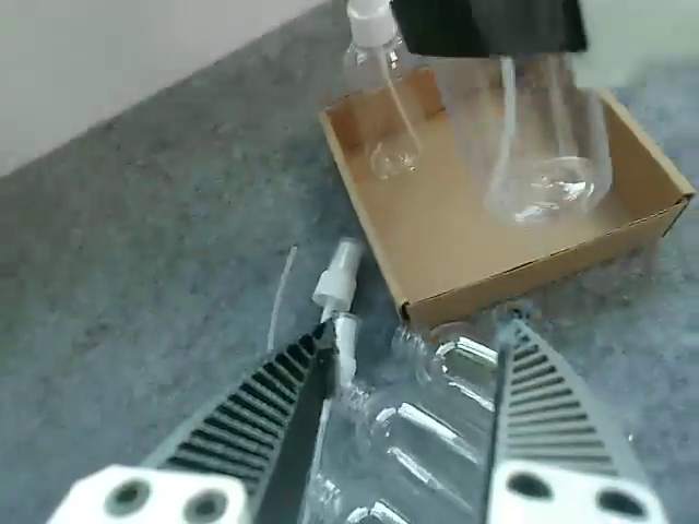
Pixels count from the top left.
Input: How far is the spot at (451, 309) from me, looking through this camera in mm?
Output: 260 millimetres
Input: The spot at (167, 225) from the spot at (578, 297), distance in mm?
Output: 273 millimetres
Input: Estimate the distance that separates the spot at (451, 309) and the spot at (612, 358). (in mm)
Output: 82 millimetres
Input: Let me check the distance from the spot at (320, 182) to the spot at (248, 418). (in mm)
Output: 261 millimetres
